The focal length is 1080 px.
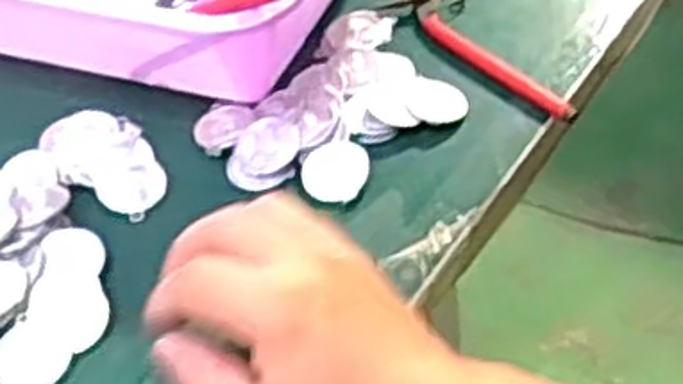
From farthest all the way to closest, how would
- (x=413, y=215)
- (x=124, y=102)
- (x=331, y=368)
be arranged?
(x=124, y=102)
(x=413, y=215)
(x=331, y=368)

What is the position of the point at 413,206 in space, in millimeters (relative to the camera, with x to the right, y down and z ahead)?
(32, 6, 478)

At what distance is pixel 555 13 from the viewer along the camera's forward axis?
55.8cm

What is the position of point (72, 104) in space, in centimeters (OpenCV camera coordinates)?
(-13.2, -4.4, 54.7)

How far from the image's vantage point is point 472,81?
52.7 cm

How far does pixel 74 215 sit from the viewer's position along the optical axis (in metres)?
0.49

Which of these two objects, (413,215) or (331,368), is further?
(413,215)

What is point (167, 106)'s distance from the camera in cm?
53.6

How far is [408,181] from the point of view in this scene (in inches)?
19.23

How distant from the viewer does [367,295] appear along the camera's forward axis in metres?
0.38

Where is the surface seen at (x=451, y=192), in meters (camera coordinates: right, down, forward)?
(0.049, 0.000, 0.481)

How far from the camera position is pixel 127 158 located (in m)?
0.51

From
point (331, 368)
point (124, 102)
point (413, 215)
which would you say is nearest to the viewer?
point (331, 368)

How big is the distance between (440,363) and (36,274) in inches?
7.16

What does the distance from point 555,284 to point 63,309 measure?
0.88m

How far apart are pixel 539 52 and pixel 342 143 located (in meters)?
0.12

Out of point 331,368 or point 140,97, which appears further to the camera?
point 140,97

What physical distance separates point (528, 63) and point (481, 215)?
4.11 inches

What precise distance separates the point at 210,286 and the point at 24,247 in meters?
0.12

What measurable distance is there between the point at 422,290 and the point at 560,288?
0.84 m

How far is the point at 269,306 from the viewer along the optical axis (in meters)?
0.36

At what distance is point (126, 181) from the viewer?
0.50m
